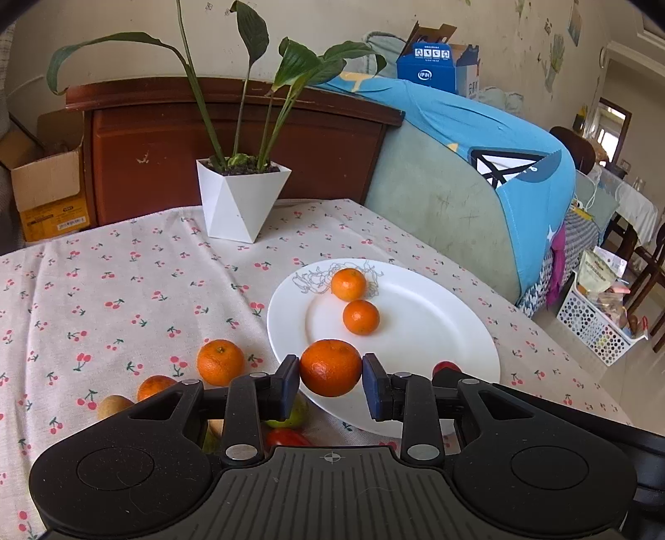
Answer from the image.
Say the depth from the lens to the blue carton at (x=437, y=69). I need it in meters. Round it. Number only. 0.49
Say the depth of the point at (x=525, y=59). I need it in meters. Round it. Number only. 1.06
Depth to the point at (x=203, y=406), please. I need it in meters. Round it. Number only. 0.09
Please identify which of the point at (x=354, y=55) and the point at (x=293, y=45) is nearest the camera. point at (x=293, y=45)
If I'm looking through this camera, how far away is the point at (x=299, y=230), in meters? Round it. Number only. 0.40
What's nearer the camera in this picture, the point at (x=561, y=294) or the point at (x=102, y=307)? point at (x=102, y=307)
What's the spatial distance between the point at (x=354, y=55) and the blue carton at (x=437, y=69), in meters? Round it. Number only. 0.35
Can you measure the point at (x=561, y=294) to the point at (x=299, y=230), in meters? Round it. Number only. 1.19
